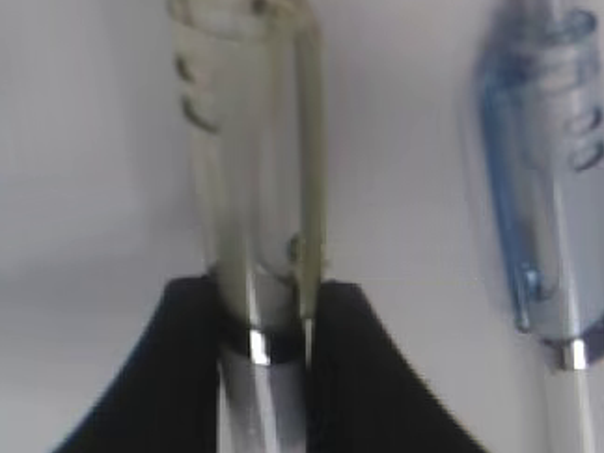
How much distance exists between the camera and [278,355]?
0.385 ft

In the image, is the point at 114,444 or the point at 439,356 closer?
the point at 114,444

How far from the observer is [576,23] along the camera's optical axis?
0.400 ft

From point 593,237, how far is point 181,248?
5.9cm

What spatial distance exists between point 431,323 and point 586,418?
0.027 metres

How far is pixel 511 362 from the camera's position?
15.2 centimetres

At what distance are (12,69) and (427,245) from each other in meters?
0.065

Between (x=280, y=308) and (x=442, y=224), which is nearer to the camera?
(x=280, y=308)

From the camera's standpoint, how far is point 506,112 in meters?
0.126

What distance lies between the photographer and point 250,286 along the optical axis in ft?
0.370

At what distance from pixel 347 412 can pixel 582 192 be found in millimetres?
57

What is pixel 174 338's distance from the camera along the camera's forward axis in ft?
0.336

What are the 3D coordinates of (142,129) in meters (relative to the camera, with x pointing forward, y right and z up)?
(0.124, -0.022, 0.013)

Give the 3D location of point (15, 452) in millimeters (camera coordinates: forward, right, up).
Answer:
(149, -45, -35)

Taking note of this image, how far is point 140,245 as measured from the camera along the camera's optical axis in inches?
5.24

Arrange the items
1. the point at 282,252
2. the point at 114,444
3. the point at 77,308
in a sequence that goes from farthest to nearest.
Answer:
the point at 77,308 → the point at 282,252 → the point at 114,444

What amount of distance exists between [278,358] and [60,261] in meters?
0.037

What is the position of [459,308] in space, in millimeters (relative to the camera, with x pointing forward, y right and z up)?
(146, 24, -12)

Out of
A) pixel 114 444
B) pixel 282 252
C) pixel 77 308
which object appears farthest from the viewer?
pixel 77 308

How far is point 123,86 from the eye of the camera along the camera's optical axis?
12.1 centimetres

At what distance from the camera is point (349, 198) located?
0.134 m

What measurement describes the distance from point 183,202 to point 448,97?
40 mm

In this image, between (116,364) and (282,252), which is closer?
(282,252)
